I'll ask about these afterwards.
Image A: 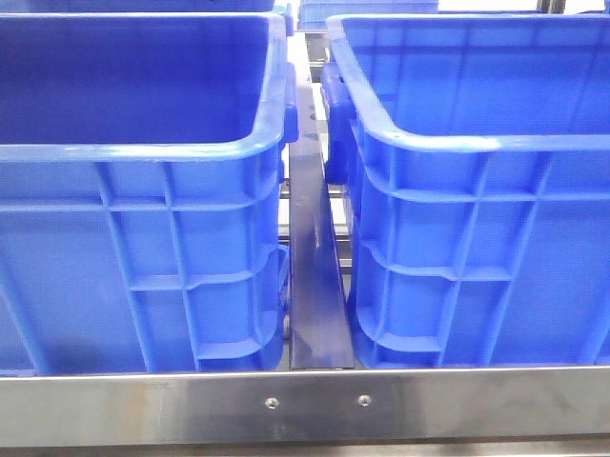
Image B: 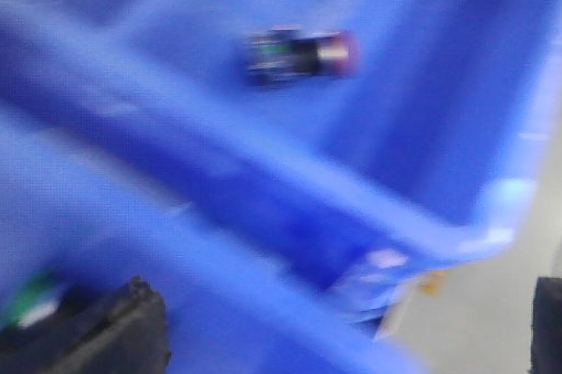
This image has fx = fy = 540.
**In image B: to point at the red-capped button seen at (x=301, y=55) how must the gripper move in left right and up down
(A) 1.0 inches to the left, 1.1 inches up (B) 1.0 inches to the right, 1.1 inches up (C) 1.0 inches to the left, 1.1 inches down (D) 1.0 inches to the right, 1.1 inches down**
A

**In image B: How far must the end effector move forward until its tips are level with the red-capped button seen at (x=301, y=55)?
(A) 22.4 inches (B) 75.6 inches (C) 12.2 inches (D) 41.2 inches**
C

